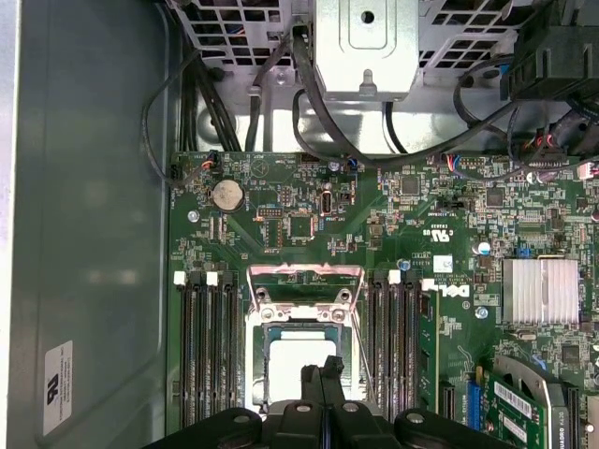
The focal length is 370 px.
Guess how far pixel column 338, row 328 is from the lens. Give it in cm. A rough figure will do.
Around 25 cm
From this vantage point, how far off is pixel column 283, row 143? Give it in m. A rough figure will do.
Around 0.27 m
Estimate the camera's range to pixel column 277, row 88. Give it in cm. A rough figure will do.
Around 27 cm
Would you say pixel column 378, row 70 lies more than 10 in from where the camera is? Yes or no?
No
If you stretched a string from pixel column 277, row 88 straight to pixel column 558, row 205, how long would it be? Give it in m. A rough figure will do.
Around 0.21 m
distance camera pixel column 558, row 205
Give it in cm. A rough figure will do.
Around 25 cm
